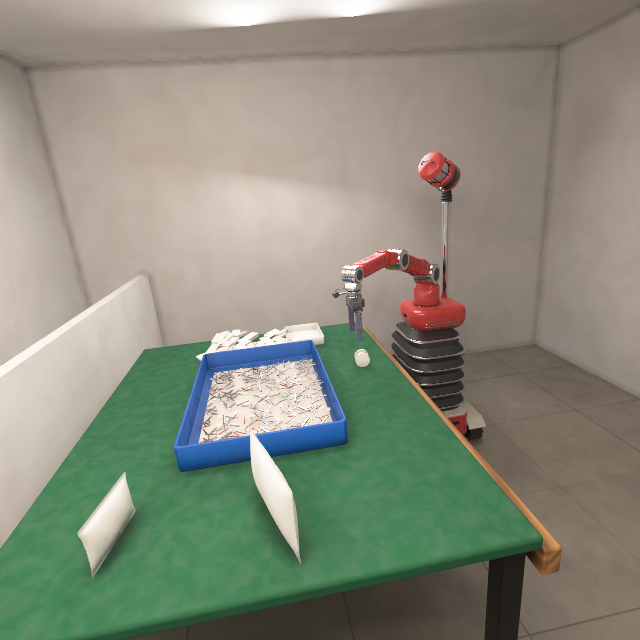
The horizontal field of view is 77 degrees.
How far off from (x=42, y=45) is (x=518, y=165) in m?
3.362

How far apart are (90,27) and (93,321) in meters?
1.549

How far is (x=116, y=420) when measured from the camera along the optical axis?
1.568 meters

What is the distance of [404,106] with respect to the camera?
298.9 cm

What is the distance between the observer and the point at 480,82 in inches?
119.15

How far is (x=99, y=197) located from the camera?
2.839 metres

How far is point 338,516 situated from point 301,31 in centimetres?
261.2

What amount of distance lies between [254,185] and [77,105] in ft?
4.096

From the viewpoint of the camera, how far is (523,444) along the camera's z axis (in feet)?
7.807

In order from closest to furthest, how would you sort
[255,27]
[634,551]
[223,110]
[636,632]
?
[636,632] → [634,551] → [255,27] → [223,110]

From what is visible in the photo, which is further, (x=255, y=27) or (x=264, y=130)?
(x=264, y=130)

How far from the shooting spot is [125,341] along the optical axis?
2400 mm

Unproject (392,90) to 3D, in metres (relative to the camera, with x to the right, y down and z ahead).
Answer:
(0.535, -1.695, 2.944)

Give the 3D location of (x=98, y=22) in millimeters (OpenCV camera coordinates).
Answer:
(-1137, -1528, 2047)

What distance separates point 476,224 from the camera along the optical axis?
10.976 ft

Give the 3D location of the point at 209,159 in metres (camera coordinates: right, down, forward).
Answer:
(-0.799, -1.160, 2.882)

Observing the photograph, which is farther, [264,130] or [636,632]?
[264,130]

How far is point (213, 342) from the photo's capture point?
2.289 metres

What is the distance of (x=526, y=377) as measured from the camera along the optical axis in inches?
124.68

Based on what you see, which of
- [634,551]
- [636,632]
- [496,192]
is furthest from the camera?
[496,192]

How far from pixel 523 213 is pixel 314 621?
10.764ft

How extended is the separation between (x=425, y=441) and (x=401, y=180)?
240.6 centimetres
